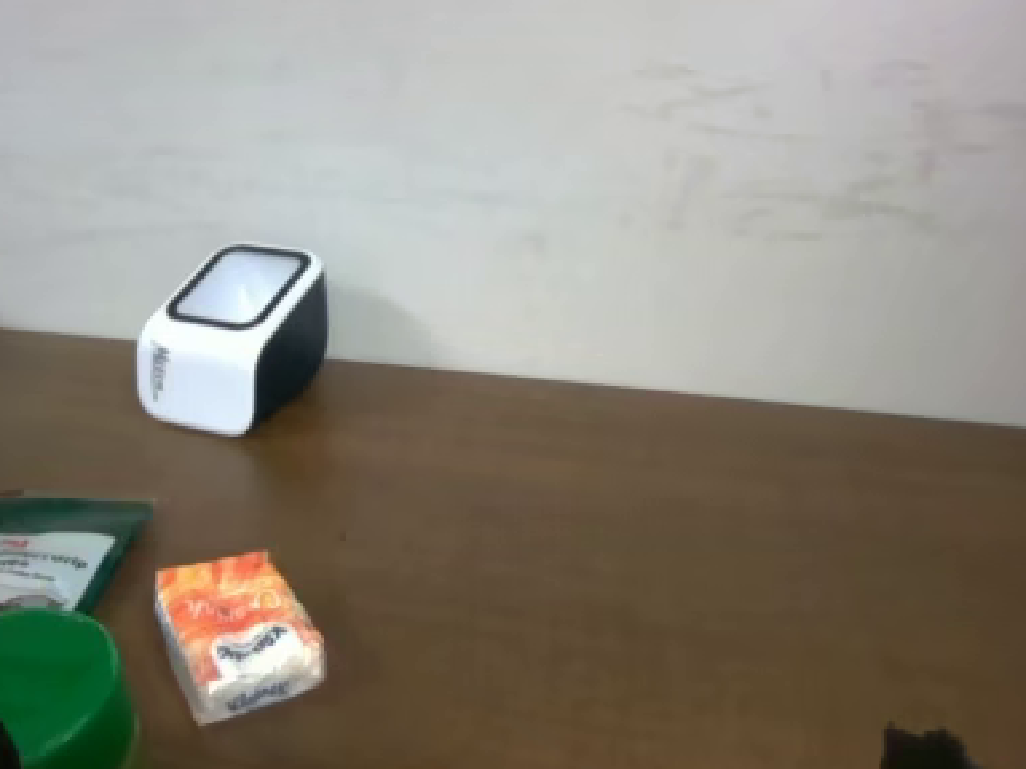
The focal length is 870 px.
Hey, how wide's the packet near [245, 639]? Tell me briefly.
About 2.1 in, judging by the image.
